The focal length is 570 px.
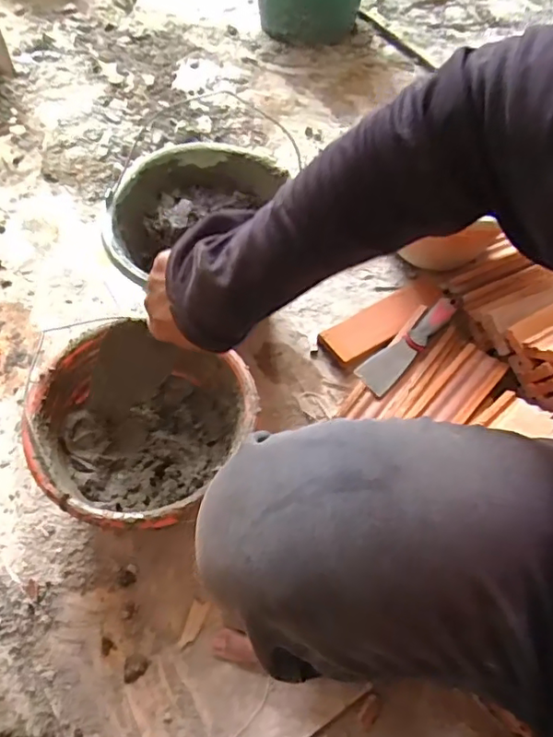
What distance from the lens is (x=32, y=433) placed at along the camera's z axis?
0.58 metres

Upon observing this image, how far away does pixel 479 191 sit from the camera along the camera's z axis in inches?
14.96

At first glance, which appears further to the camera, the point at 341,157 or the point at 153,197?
the point at 153,197

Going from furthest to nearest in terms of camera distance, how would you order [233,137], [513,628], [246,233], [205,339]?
[233,137]
[205,339]
[246,233]
[513,628]

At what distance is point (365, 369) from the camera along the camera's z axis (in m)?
0.79

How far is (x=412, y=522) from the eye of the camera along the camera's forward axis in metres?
0.26

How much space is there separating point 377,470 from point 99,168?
92.5 centimetres

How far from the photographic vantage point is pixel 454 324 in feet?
2.76

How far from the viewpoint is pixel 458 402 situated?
783mm

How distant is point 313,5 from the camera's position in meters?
1.21

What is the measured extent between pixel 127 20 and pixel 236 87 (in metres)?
0.35

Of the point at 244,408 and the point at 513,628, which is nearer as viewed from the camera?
the point at 513,628

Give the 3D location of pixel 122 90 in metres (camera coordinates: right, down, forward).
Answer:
(-0.319, -0.569, 1.177)

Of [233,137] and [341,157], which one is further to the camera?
[233,137]

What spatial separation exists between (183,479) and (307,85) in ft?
3.02

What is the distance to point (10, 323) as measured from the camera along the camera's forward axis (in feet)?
2.74

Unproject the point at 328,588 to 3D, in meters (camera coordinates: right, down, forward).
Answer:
(0.022, 0.095, 0.244)

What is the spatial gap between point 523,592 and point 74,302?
0.75 metres

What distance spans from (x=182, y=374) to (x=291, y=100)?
0.73m

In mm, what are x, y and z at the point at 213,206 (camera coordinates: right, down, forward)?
(-91, -228, 816)

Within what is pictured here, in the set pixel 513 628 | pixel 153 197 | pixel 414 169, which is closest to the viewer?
pixel 513 628

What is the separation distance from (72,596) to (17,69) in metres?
1.09

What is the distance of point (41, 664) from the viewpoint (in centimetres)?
59.5
